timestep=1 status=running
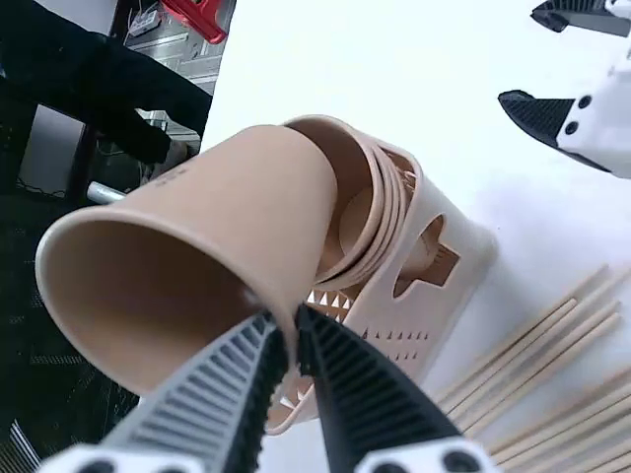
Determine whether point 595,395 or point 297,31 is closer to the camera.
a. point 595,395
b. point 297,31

a

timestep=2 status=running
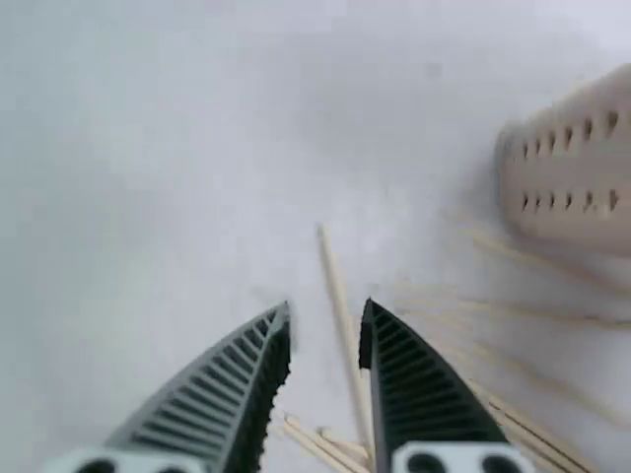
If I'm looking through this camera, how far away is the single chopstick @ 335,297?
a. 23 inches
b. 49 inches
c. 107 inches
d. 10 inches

d

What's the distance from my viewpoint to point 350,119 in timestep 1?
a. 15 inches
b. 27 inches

a

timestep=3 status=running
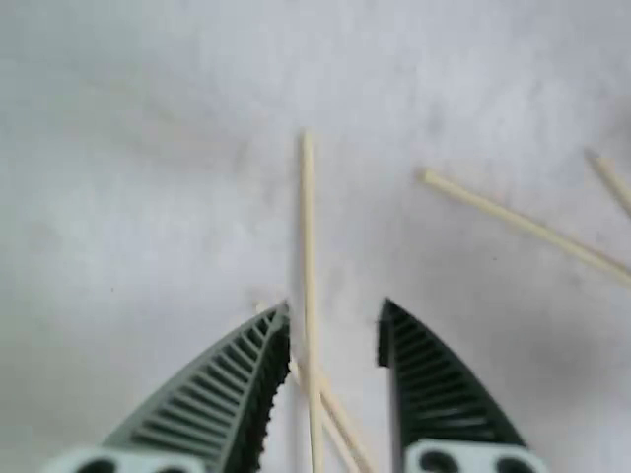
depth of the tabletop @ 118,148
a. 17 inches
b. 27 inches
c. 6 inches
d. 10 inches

c

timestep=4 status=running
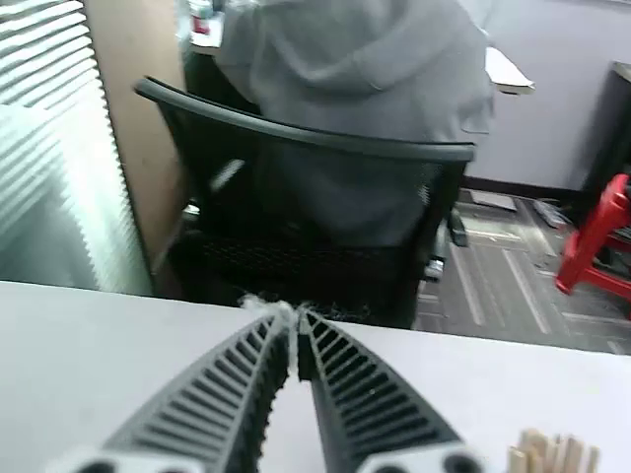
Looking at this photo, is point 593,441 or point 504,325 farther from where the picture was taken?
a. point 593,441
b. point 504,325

b

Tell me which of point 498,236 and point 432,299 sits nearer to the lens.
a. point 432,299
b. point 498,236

a

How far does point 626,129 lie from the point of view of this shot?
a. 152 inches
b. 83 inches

b

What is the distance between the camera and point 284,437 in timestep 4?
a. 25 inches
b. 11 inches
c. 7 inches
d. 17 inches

d

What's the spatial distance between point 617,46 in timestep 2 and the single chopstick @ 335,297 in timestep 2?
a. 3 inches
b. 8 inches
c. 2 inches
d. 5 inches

b

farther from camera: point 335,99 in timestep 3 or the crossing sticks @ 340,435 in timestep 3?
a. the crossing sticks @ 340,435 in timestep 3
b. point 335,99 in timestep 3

a

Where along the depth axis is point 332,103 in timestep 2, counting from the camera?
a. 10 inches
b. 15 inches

a

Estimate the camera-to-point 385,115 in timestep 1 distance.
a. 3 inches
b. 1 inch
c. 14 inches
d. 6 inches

c

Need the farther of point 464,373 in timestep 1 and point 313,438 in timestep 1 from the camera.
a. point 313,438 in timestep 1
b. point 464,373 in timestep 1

a

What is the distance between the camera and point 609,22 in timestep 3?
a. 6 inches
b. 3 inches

a

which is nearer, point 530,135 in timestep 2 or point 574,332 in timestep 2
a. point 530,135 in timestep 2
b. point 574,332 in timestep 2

a

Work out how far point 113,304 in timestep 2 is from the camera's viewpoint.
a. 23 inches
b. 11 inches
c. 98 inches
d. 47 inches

b

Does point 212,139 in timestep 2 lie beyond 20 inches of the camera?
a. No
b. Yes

a

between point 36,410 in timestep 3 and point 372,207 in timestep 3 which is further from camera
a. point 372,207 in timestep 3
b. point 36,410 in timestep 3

b

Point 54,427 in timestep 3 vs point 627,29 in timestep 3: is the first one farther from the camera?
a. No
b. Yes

b

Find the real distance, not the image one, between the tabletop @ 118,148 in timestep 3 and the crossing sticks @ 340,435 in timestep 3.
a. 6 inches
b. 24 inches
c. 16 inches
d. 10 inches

a

